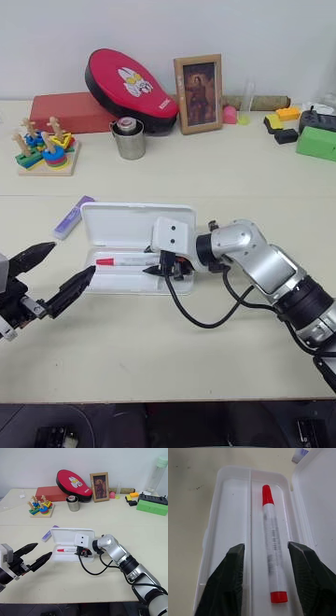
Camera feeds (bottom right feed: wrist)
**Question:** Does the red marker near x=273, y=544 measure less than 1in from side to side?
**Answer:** Yes

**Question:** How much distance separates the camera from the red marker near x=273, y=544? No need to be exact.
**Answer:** Its depth is about 13cm.

